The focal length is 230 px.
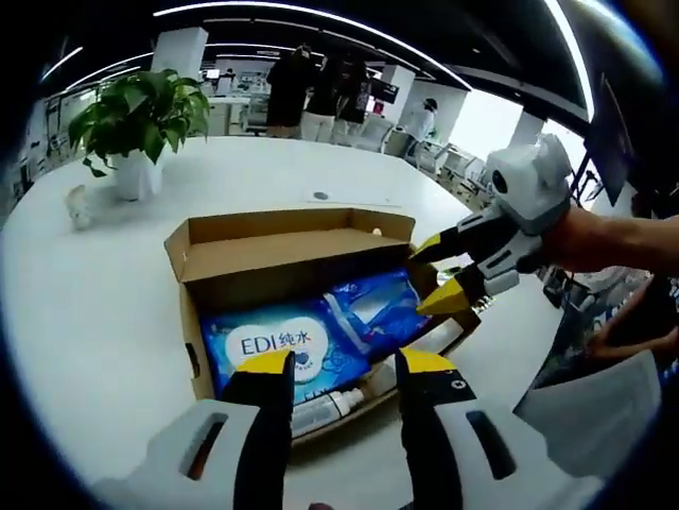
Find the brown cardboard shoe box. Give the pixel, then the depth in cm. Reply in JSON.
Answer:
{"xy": [297, 250], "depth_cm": 27.2}

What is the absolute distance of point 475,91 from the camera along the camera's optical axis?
4.027m

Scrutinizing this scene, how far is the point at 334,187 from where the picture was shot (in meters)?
0.613

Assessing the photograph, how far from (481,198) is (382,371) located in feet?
15.540

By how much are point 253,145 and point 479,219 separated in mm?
852

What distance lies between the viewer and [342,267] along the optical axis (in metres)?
0.269

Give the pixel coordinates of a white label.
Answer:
(278,345)

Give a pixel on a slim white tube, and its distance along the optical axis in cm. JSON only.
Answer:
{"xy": [329, 406], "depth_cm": 17.2}

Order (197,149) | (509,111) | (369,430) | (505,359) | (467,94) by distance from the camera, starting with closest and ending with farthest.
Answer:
(369,430), (505,359), (197,149), (509,111), (467,94)

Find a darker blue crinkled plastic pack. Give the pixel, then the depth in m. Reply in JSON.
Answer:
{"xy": [371, 308], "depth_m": 0.254}

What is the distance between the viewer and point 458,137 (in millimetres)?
4746

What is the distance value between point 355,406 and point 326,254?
16.9 cm

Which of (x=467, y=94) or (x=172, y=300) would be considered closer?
(x=172, y=300)

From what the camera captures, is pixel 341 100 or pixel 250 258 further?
pixel 341 100

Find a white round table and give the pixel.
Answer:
[97,308]

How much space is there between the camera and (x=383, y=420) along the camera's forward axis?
19.8cm

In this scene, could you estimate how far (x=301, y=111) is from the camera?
2219 mm

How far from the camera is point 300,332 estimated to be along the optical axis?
0.232 metres

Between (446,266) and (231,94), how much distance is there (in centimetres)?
568.1

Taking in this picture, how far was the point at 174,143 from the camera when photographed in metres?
0.316

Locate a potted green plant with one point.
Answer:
(138,117)

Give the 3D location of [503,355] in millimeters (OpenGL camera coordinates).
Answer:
(286, -186, -304)

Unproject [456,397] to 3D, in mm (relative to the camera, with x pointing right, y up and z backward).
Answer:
(40, -53, -62)
